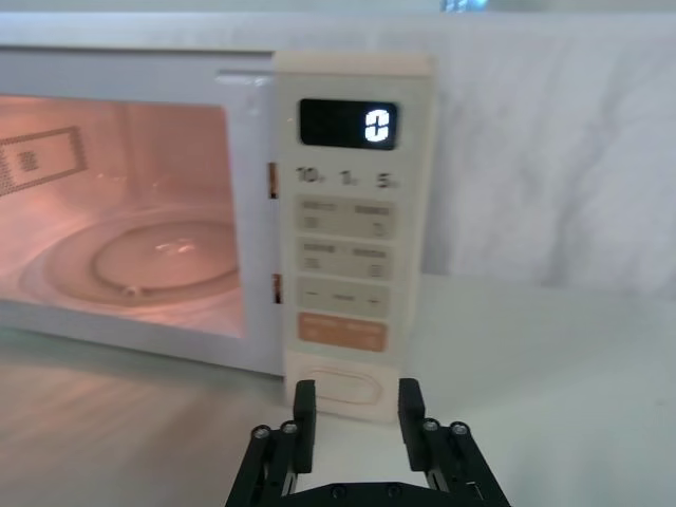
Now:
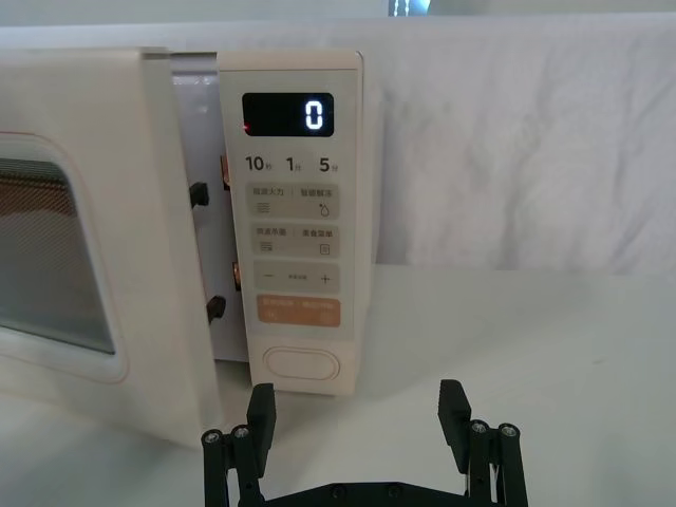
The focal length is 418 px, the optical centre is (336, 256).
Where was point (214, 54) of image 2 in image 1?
[270, 54]
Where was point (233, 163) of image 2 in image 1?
[283, 172]
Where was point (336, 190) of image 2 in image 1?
[393, 209]
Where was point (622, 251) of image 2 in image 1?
out of view
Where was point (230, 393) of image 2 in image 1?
[265, 409]
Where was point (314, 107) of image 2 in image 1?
[377, 117]
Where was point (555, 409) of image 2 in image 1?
[613, 455]
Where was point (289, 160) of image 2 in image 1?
[345, 173]
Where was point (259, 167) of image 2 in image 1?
[311, 179]
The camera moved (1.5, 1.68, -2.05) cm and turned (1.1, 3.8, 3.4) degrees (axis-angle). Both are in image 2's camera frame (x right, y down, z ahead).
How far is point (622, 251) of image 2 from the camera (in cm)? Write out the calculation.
In image 1: out of view, so can't triangulate
Depth ≈ 59.6 cm
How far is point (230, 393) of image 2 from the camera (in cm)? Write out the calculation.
In image 1: (265, 409)
Lens distortion: small
With the camera's turn undone = (265, 409) rotated by (-1.1, -3.8, -3.4) degrees = (245, 425)
Disparity in y = 425 - 393 = 32 px
Pixels from centre = 425 - 256 = 169 px
Depth = (focal length × move down - pixels from centre × move ahead) / disparity = (418 × 1.68 - 169 × (-2.05)) / 32 = (702.24 - (-346.45)) / 32 = 1048.69 / 32 = 32.8 cm
